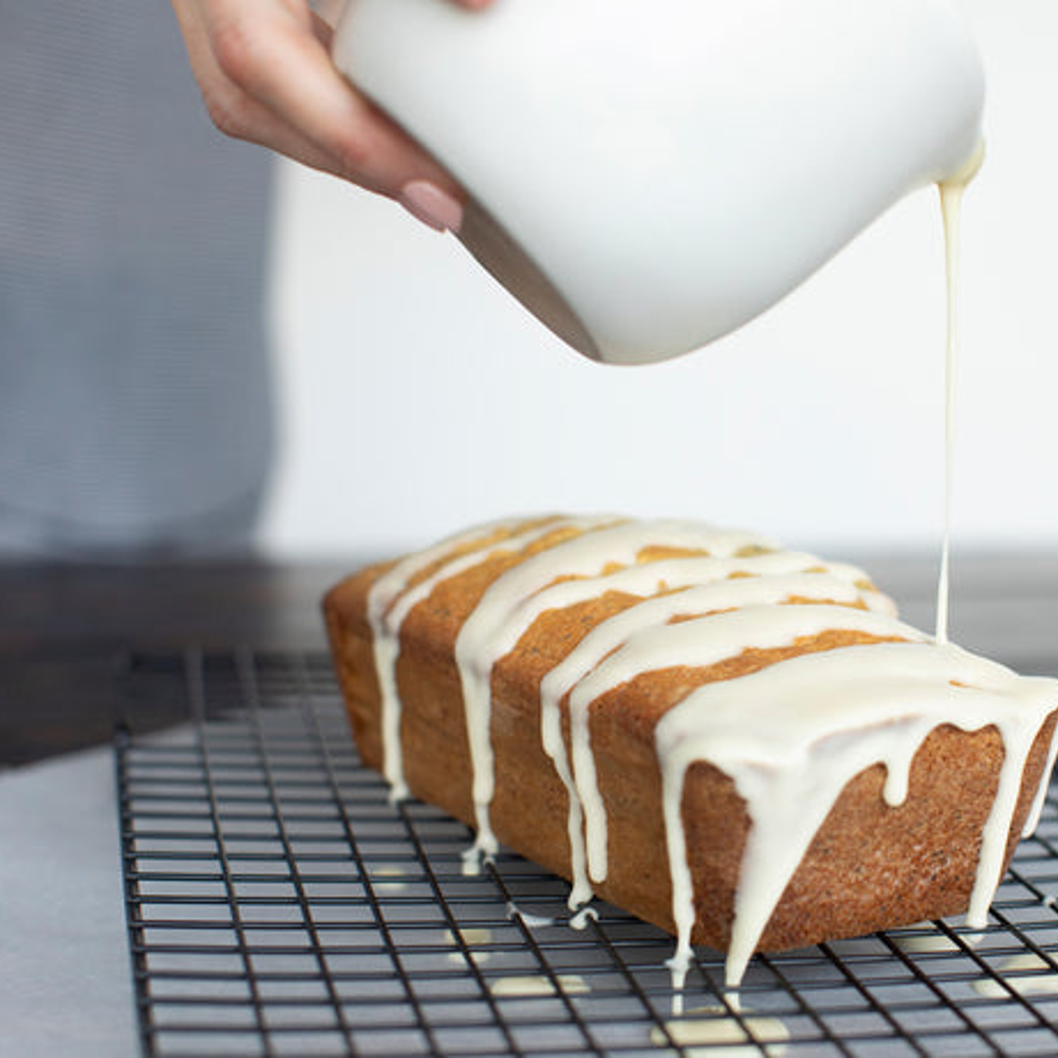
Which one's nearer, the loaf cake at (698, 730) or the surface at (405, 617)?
the loaf cake at (698, 730)

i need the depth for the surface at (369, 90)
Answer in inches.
21.6 inches

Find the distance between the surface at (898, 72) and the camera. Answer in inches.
21.7 inches

